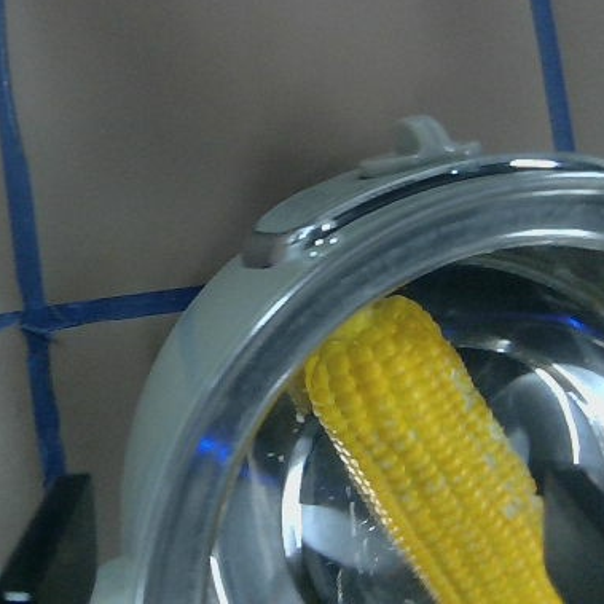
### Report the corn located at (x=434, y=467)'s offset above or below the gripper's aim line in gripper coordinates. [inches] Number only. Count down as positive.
1.0

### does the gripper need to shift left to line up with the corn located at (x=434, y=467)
No

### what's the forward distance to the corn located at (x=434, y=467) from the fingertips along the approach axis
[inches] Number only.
2.6

